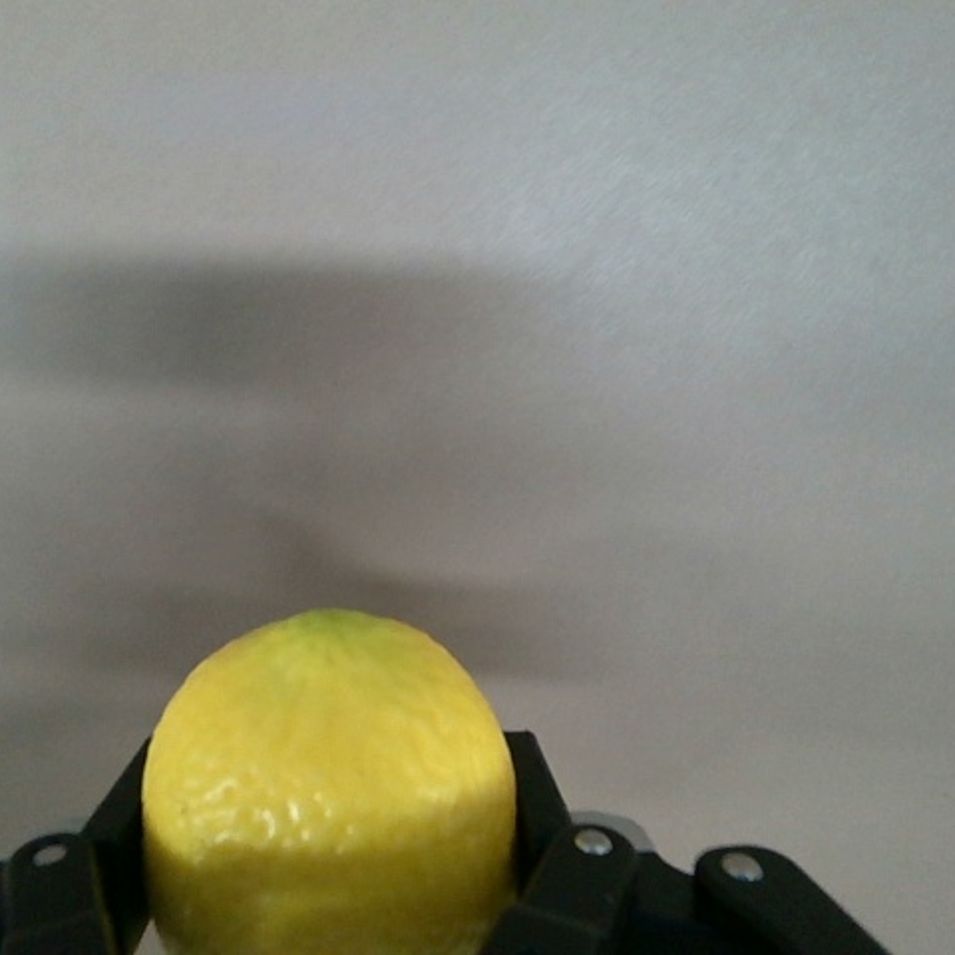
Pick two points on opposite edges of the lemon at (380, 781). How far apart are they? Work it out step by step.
Physical size ≈ 5.9 cm
Endpoints: (144, 781), (514, 781)
Size in the image = 514 - 144 = 370 px
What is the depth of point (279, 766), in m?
0.114
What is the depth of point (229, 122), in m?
0.181
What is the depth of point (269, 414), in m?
0.200
